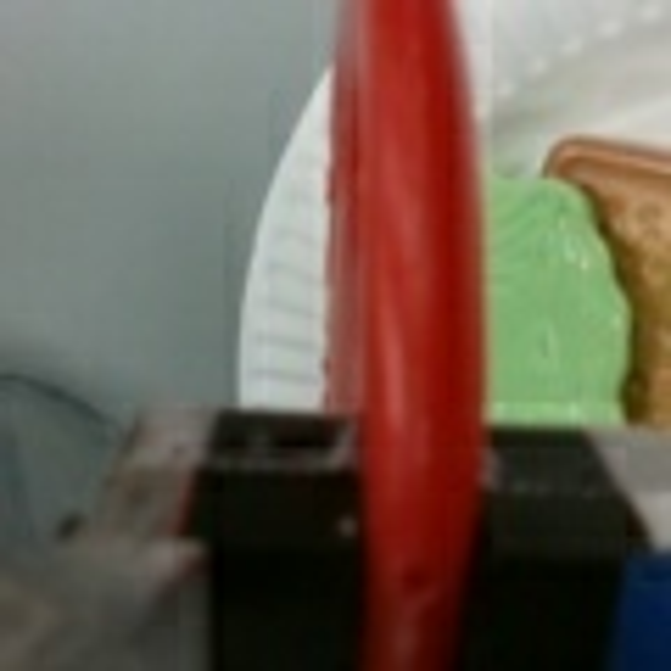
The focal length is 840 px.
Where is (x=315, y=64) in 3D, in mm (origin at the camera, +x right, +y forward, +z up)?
(-12, 223, 78)

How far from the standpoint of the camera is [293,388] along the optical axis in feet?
0.678

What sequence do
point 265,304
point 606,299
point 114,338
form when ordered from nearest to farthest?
point 606,299, point 265,304, point 114,338

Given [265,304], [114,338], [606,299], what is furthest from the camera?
[114,338]

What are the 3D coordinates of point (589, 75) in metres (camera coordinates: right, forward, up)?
(0.043, 0.161, 0.054)

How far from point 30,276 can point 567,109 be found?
19.3 cm

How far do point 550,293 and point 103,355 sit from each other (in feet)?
0.552

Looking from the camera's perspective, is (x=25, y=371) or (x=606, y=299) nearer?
(x=606, y=299)

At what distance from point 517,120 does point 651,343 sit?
5.3 centimetres

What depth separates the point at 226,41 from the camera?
0.238m

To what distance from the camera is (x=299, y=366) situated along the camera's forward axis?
0.205m

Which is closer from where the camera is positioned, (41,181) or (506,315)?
(506,315)

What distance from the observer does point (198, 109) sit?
24.3cm

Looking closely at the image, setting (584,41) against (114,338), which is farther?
(114,338)

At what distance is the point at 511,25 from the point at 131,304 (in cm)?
14.9

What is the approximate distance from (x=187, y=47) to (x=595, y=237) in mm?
151

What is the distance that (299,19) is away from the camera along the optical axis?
0.743 feet

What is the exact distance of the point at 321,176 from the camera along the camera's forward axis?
18.8cm

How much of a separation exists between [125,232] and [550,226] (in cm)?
15.4

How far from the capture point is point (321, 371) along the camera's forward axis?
0.204 m

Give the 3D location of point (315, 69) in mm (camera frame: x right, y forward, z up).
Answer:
(-12, 223, 77)

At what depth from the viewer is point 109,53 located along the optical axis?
25.8 centimetres

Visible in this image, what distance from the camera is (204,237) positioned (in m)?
0.244
